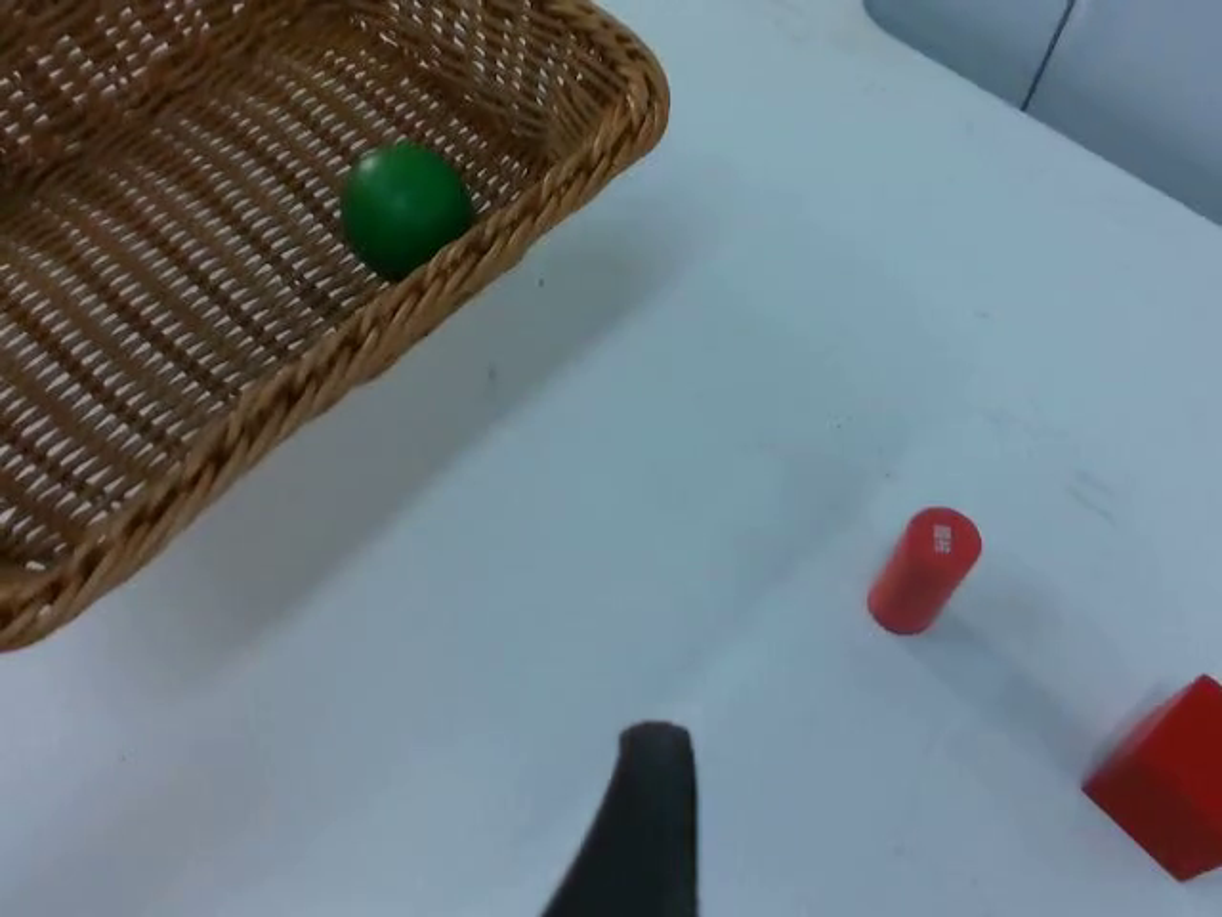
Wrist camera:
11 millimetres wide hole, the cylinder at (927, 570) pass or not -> No
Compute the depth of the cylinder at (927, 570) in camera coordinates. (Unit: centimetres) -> 44.7 centimetres
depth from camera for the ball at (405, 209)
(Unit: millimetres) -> 457 millimetres
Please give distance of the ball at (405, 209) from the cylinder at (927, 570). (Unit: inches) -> 9.7 inches
